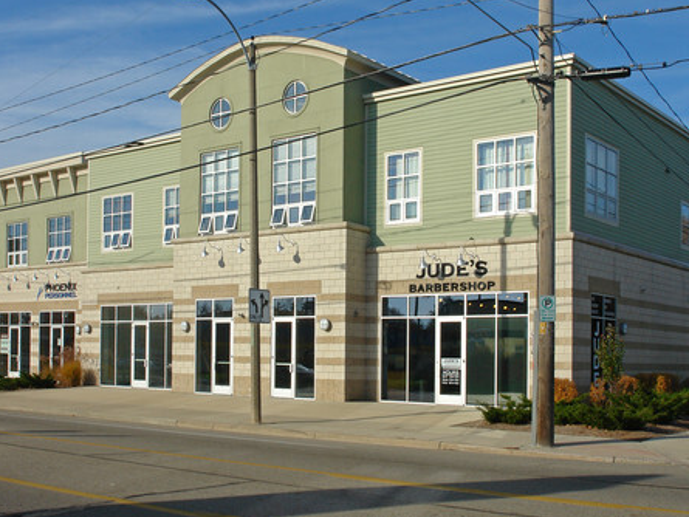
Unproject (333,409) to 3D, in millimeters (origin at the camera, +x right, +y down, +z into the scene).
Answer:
(-297, 4073, 23016)

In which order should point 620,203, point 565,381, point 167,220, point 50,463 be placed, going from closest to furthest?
point 50,463 → point 565,381 → point 620,203 → point 167,220

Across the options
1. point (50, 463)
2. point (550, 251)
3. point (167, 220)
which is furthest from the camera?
point (167, 220)

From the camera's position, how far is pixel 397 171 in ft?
83.8

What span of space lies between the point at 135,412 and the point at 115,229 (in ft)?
41.8

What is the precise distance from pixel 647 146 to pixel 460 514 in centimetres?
2125

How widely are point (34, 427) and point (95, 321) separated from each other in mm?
15780

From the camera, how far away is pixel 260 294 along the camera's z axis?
19865mm

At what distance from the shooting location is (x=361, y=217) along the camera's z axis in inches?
1029

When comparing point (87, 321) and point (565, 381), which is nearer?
point (565, 381)

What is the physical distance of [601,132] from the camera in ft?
79.7

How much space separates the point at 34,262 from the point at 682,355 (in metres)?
27.5

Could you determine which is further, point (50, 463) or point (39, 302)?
point (39, 302)

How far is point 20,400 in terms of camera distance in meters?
27.2

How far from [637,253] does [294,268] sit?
10.3 m

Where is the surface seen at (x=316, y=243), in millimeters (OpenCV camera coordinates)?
(-839, -442, 25517)

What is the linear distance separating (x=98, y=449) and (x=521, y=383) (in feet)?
39.5

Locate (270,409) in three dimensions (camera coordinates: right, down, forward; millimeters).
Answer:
(-2048, 4153, 23405)

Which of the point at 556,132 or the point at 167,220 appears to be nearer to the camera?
the point at 556,132

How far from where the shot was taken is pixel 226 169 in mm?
28302

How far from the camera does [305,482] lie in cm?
1128

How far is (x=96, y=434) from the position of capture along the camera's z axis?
1758cm

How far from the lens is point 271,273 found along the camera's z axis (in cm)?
2661
